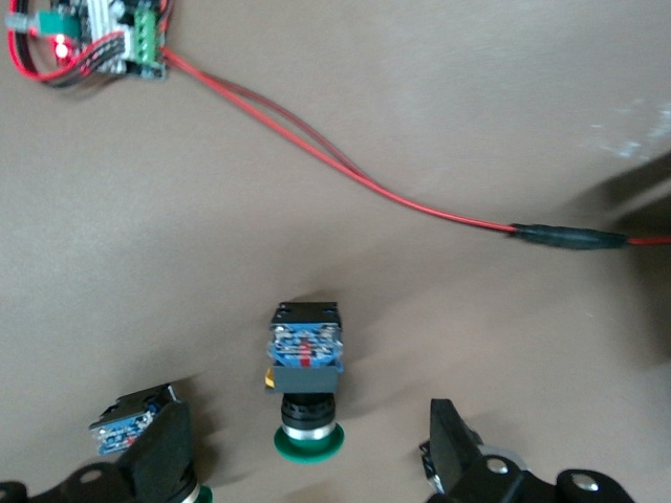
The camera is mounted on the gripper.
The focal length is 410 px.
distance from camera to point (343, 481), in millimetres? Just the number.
253
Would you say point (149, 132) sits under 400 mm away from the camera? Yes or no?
yes
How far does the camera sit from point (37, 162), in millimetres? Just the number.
203
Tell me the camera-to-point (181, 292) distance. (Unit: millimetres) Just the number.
221
